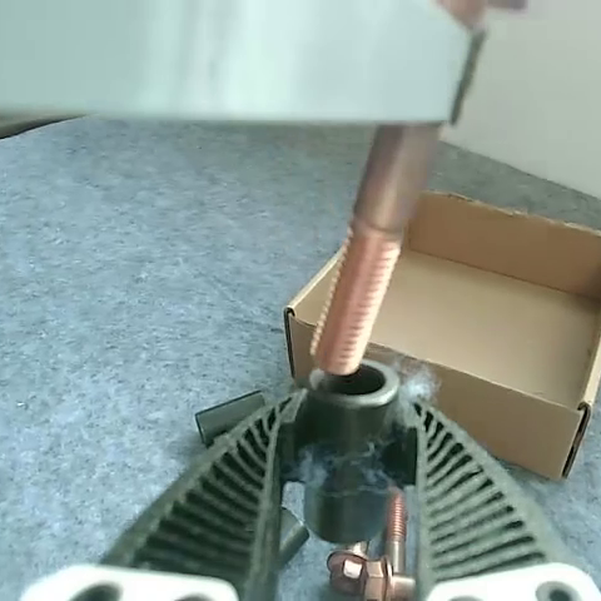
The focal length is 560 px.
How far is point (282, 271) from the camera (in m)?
0.400
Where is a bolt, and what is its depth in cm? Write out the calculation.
Position in the image: (346, 562)
Opposite edges: (328, 566), (363, 568)
Size in pixels = √((363 − 328)² + (568 − 566)²) = 35 px
Real size ≈ 1.4 cm
Depth = focal length × real size ÷ size in pixels = 560 × 1.4 ÷ 35 = 22.4 cm
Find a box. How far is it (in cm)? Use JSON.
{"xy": [505, 299], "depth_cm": 37.2}
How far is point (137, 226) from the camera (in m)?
0.443
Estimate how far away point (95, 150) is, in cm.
55.0
